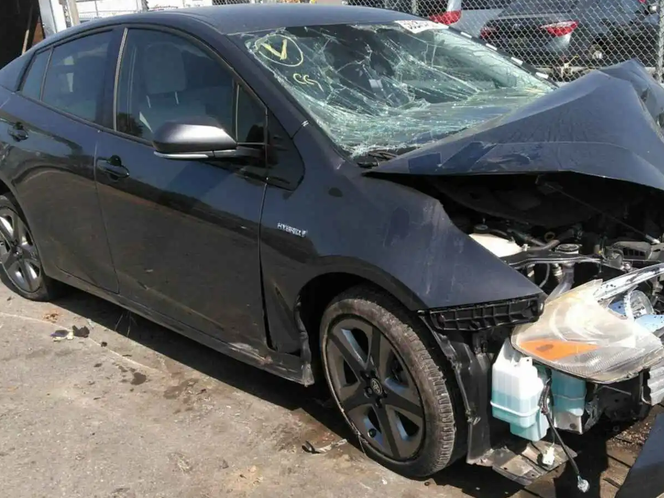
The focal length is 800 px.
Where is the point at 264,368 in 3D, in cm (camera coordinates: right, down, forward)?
(-29, 51, 344)

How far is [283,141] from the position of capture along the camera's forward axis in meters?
3.18

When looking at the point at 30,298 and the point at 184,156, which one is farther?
the point at 30,298

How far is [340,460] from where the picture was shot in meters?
3.24

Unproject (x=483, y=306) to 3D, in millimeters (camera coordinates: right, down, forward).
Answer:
(500, 189, 2596)

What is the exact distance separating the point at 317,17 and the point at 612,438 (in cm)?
239

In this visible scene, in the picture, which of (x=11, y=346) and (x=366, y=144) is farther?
(x=11, y=346)

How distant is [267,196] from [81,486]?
1377 mm

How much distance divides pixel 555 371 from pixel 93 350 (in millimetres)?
2815

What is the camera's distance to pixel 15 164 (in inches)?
187

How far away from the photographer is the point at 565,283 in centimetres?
285

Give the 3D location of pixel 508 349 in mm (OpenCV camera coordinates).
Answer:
(598, 341, 2650)

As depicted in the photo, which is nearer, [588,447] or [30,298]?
[588,447]

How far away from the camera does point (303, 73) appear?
346 cm

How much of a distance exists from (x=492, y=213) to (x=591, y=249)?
17.1 inches

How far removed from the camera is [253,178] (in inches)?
129

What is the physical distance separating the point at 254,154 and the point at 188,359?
1504 millimetres

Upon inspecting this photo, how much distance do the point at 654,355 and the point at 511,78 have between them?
80.2 inches

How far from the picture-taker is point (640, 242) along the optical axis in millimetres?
3107

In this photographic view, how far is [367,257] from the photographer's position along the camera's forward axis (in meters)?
2.84

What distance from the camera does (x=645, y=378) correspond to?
256 centimetres

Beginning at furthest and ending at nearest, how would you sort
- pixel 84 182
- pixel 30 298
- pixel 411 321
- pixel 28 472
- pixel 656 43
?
pixel 656 43, pixel 30 298, pixel 84 182, pixel 28 472, pixel 411 321

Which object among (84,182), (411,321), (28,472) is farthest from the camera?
(84,182)
